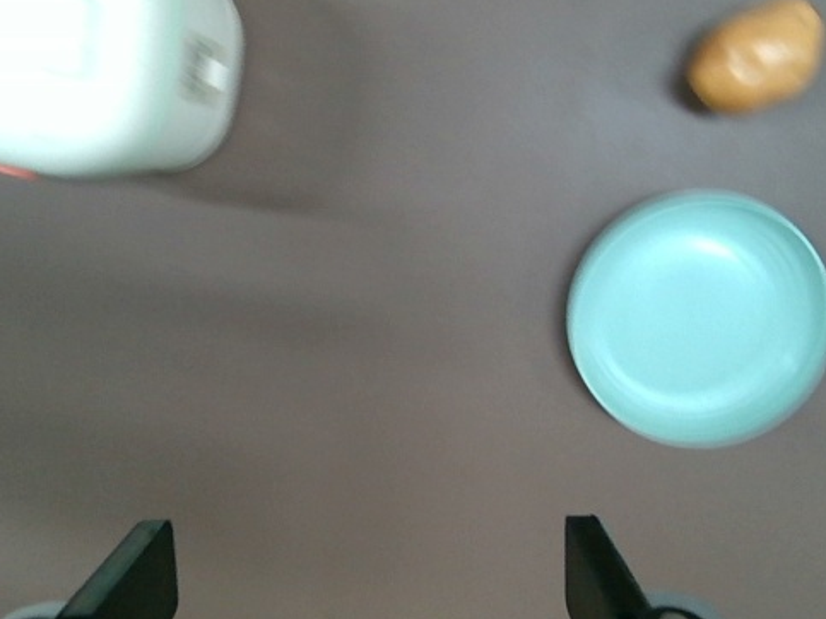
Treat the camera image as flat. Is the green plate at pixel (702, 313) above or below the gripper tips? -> Above
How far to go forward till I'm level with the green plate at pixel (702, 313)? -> 36.5 centimeters
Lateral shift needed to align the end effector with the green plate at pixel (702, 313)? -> Right 23.1 centimeters
